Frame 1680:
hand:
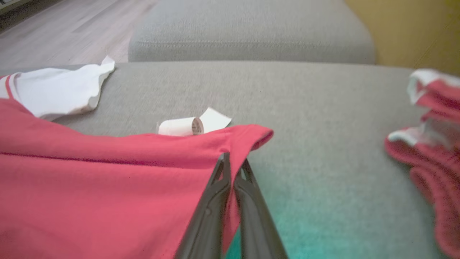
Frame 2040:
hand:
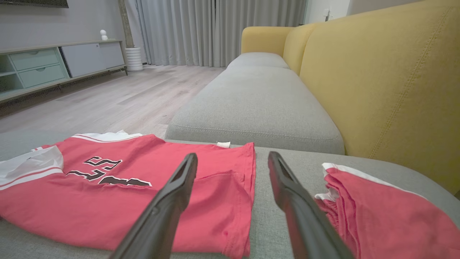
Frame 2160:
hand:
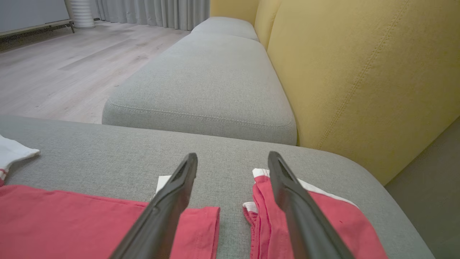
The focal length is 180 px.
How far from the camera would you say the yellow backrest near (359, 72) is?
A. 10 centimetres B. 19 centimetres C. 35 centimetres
C
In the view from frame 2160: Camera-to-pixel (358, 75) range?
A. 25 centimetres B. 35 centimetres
B
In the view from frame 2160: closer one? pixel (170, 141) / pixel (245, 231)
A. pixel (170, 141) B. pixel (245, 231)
B
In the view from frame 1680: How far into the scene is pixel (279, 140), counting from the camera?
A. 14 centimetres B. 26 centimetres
A
